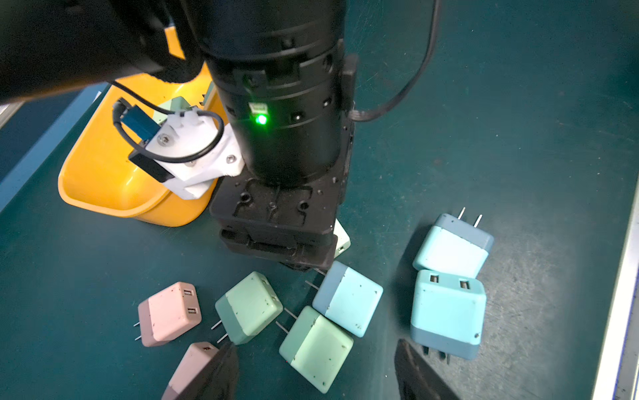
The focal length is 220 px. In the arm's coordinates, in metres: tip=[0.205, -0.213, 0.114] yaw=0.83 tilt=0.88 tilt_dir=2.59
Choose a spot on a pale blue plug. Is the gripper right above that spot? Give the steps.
Pale blue plug: at (349, 300)
Going straight down, the gripper lands at: (339, 326)
Gap right in the image ≈ 0.008 m
Gap up in the image ≈ 0.017 m
Image right, in the arm's axes = (cos(yaw), sin(yaw)) = (cos(0.83), sin(0.83)) = (0.675, 0.738)
Image up, in the arm's axes = (-sin(yaw), cos(yaw)) = (-0.738, 0.675)
Move = gap right × image right + gap up × image up = 0.008 × (0.675, 0.738) + 0.017 × (-0.738, 0.675) = (-0.007, 0.017) m
New position = tip + move = (0.205, -0.213) + (-0.007, 0.017) = (0.198, -0.196) m
Length of the move = √((-0.007)² + 0.017²) = 0.018 m
Lined up (within 0.02 m)? 0.018 < 0.02, so yes
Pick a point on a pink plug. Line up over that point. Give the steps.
Pink plug: at (169, 313)
Going straight down, the gripper lands at: (339, 326)
Gap right in the image ≈ -0.150 m
Gap up in the image ≈ 0.008 m
Image right, in the arm's axes = (cos(yaw), sin(yaw)) = (cos(0.83), sin(0.83)) = (0.675, 0.738)
Image up, in the arm's axes = (-sin(yaw), cos(yaw)) = (-0.738, 0.675)
Move = gap right × image right + gap up × image up = -0.150 × (0.675, 0.738) + 0.008 × (-0.738, 0.675) = (-0.107, -0.105) m
New position = tip + move = (0.205, -0.213) + (-0.107, -0.105) = (0.098, -0.318) m
Length of the move = √((-0.107)² + (-0.105)²) = 0.150 m
Lined up before moving (within 0.02 m)? 0.150 ≥ 0.02, so no
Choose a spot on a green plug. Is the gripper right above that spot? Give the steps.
Green plug: at (249, 307)
Going straight down, the gripper lands at: (339, 326)
Gap right in the image ≈ -0.074 m
Gap up in the image ≈ 0.012 m
Image right, in the arm's axes = (cos(yaw), sin(yaw)) = (cos(0.83), sin(0.83)) = (0.675, 0.738)
Image up, in the arm's axes = (-sin(yaw), cos(yaw)) = (-0.738, 0.675)
Move = gap right × image right + gap up × image up = -0.074 × (0.675, 0.738) + 0.012 × (-0.738, 0.675) = (-0.059, -0.047) m
New position = tip + move = (0.205, -0.213) + (-0.059, -0.047) = (0.146, -0.260) m
Length of the move = √((-0.059)² + (-0.047)²) = 0.075 m
Lined up (within 0.02 m)? 0.075 ≥ 0.02, so no
